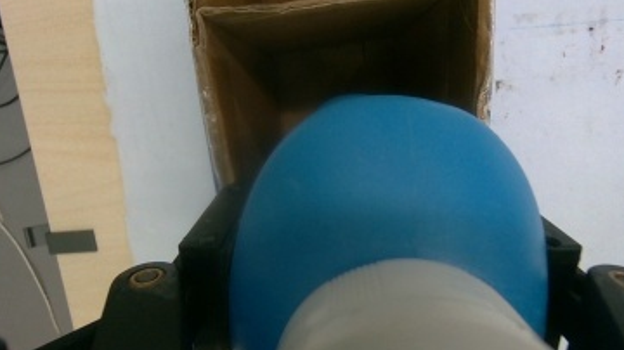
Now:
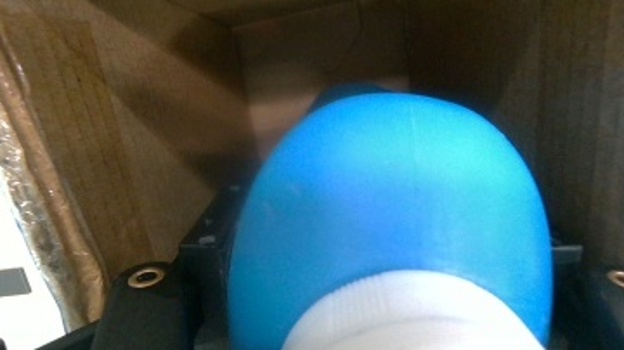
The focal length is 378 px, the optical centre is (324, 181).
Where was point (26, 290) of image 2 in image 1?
[94, 248]
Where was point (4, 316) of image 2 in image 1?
[74, 271]
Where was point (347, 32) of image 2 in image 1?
[354, 63]
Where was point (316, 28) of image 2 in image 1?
[332, 59]
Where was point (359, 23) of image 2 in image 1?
[363, 57]
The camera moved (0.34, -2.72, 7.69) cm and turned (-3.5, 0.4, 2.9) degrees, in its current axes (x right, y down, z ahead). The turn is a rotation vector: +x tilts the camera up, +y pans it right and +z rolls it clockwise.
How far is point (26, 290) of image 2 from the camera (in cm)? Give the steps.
Match in image 1: (94, 248)
Lens distortion: small
Without the rotation = (94, 248) rotated by (3.5, -0.4, -2.9) degrees = (96, 236)
Parallax in x = 96 - 26 = 70 px
Pixels from centre = 96 - 324 = -228 px
Depth = (focal length * move right - pixels from centre * move ahead) / parallax = (378 * 0.34 - (-228) * 7.69) / 70 = (128.52 - (-1753.32)) / 70 = 1881.84 / 70 = 26.9 cm
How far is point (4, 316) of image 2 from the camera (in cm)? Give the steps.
Match in image 1: (74, 271)
Lens distortion: small
Without the rotation = (74, 271) rotated by (3.5, -0.4, -2.9) degrees = (78, 260)
Parallax in x = 78 - 4 = 74 px
Pixels from centre = 78 - 324 = -246 px
Depth = (focal length * move right - pixels from centre * move ahead) / parallax = (378 * 0.34 - (-246) * 7.69) / 74 = (128.52 - (-1891.74)) / 74 = 2020.26 / 74 = 27.3 cm
